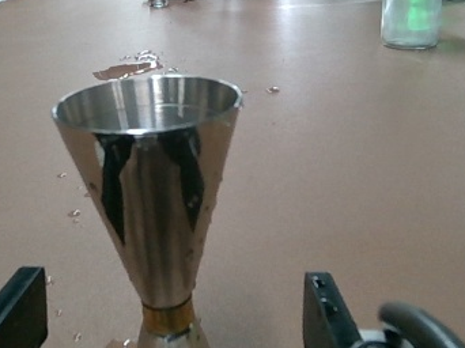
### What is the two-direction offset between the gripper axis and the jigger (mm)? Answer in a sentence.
Lining the jaws up with the jigger requires a translation of 2 mm to the left and 59 mm up.

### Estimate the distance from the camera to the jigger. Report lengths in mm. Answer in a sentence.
From the look of it, the jigger is 111 mm from the camera.

